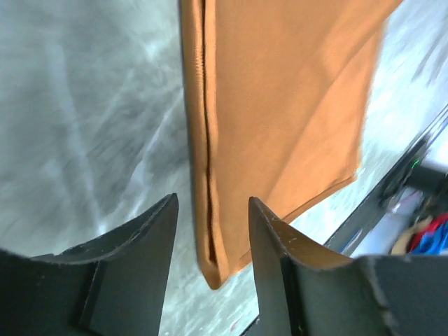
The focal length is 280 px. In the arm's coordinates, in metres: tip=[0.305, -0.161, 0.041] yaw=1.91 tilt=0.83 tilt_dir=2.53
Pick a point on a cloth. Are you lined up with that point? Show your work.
Cloth: pixel (278, 70)
Going straight down, the gripper lands at: (178, 180)
Gap right in the picture: about 0.087 m
Gap up in the picture: about 0.061 m
Picture right, in the arm's axes = (cos(yaw), sin(yaw)) = (cos(1.91), sin(1.91)) = (-0.333, 0.943)
Picture up, in the arm's axes = (-sin(yaw), cos(yaw)) = (-0.943, -0.333)
Move = gap right * picture right + gap up * picture up = 0.087 * (-0.333, 0.943) + 0.061 * (-0.943, -0.333) = (-0.086, 0.062) m
Goal = tip + move = (0.305, -0.161) + (-0.086, 0.062) = (0.219, -0.099) m
Length of the move = sqrt((-0.086)^2 + 0.062^2) = 0.106 m
Lined up (within 0.02 m)? 0.106 >= 0.02, so no
